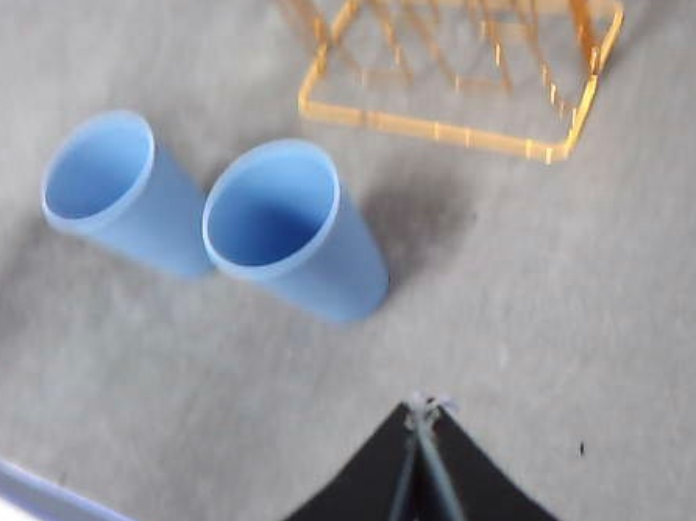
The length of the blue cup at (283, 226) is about 11.0 cm.
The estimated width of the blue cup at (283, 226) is 7.5 cm.
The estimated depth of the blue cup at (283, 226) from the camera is 44.1 cm.
